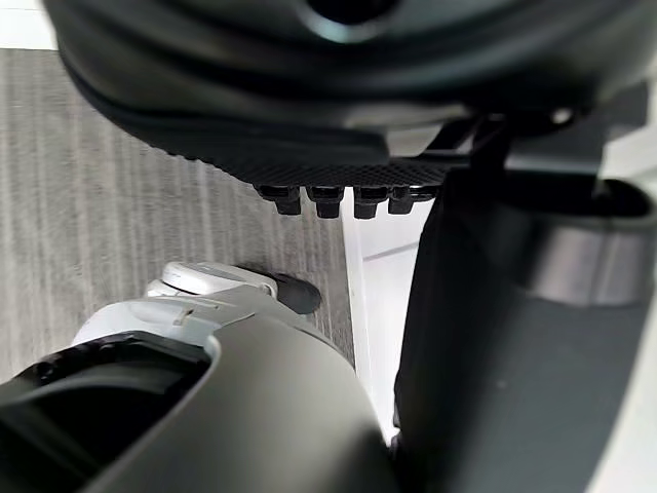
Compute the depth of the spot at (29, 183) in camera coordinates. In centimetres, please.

About 50.0 centimetres.

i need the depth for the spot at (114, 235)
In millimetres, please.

About 524 millimetres.

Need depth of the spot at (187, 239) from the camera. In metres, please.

About 0.559 metres.

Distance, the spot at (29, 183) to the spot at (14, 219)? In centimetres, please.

About 6.5 centimetres.

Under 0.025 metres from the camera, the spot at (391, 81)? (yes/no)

No.

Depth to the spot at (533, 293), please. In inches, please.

About 1.6 inches.

